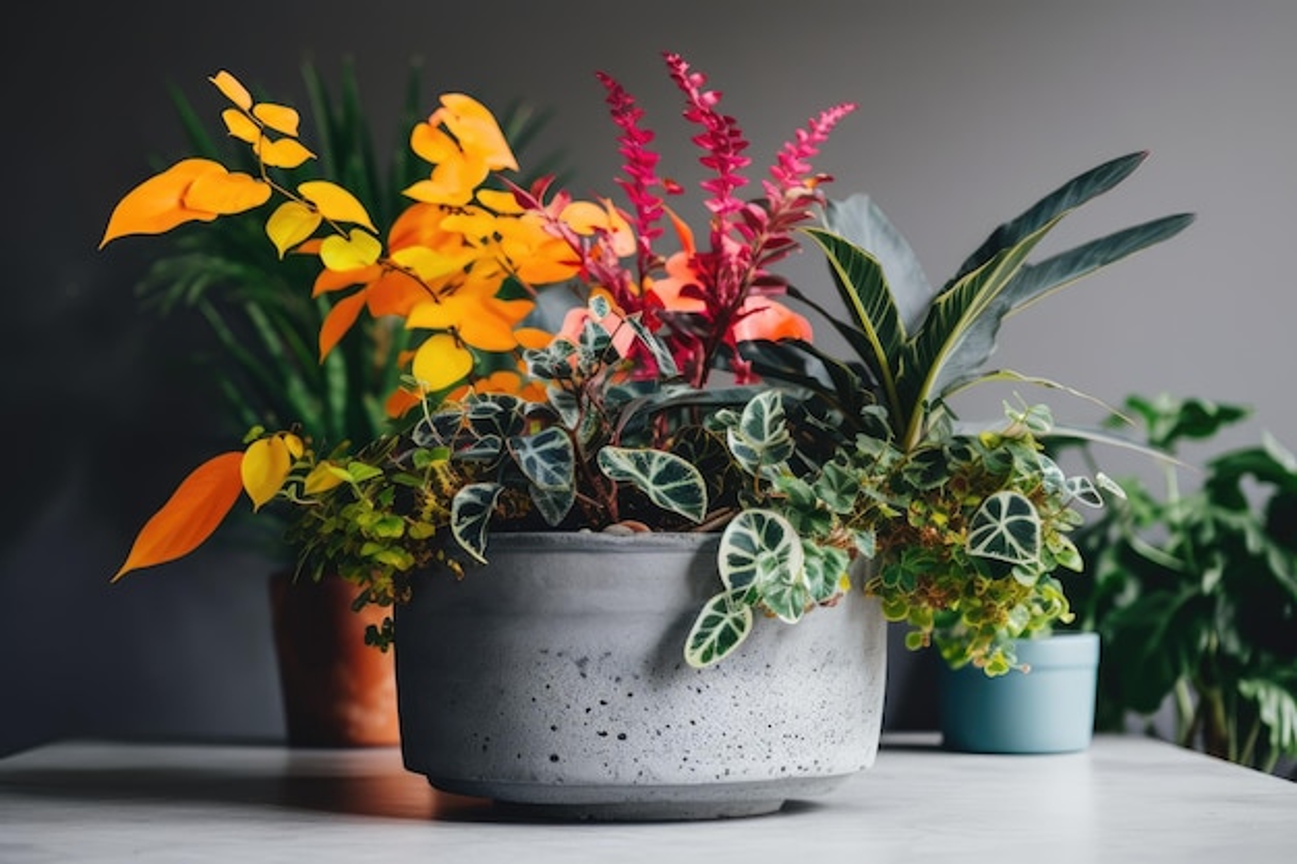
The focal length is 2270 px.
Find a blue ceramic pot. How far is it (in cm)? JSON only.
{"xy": [1024, 699], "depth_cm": 184.2}
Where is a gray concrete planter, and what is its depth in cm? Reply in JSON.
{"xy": [624, 686], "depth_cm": 130.1}
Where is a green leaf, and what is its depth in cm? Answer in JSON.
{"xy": [1053, 208], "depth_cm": 137.8}
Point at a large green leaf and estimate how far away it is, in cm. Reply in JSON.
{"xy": [956, 336], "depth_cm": 133.9}
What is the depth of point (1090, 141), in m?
2.368
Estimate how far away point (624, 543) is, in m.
1.303
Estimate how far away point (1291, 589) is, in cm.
206.6
